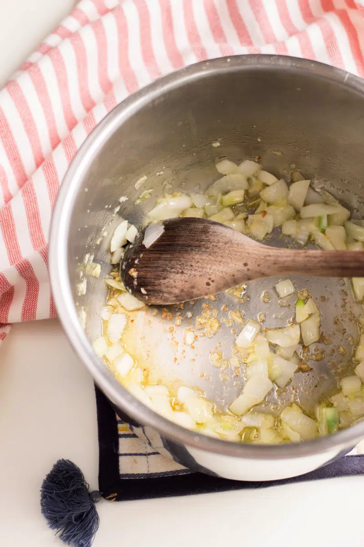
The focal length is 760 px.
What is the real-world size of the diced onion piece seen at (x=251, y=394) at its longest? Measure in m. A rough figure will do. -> 0.03
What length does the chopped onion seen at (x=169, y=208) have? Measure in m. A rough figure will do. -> 0.03
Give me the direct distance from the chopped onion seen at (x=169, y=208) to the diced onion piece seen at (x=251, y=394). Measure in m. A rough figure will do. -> 0.14
